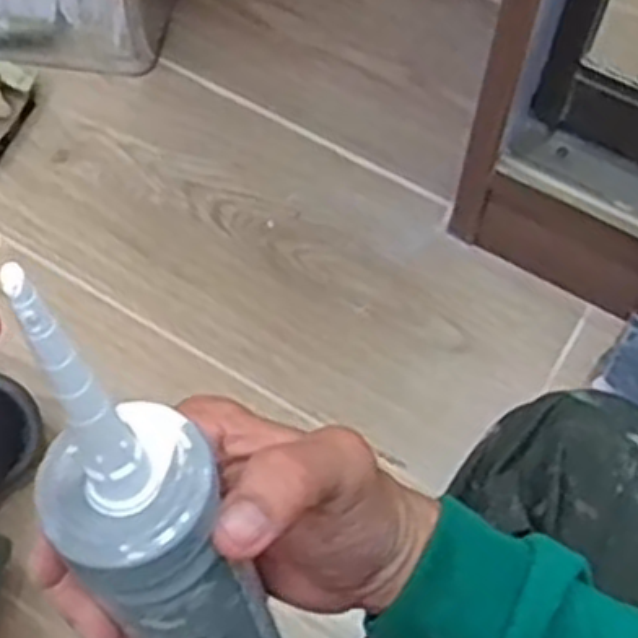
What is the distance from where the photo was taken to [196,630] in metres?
0.330

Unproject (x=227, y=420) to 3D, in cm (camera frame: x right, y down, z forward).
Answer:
(-3.2, 3.5, 36.2)

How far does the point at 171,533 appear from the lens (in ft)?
0.941

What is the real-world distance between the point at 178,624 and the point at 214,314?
439 millimetres

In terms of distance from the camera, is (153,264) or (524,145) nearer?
(524,145)

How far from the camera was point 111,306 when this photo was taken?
742 millimetres

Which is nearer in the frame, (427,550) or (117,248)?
(427,550)

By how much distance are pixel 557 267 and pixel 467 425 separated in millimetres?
130

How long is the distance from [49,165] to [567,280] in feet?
1.308

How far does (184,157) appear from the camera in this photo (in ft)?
2.628

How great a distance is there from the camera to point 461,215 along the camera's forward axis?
0.760 m

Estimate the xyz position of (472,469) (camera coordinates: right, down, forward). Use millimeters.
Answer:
(90, 88, 621)

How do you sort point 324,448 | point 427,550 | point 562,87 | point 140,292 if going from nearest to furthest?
point 324,448 < point 427,550 < point 562,87 < point 140,292

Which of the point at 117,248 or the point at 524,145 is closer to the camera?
the point at 524,145

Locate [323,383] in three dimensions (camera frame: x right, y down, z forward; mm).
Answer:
(3, 44, 722)

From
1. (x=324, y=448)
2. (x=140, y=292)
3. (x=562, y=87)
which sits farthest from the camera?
(x=140, y=292)

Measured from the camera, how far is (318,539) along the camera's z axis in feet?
1.159

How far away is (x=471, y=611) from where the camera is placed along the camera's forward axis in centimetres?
38.2

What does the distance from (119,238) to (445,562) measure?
0.456 metres

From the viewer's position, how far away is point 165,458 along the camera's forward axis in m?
0.302

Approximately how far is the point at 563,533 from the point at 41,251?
0.422m

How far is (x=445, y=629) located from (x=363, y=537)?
0.198 ft

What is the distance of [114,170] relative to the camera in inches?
31.35
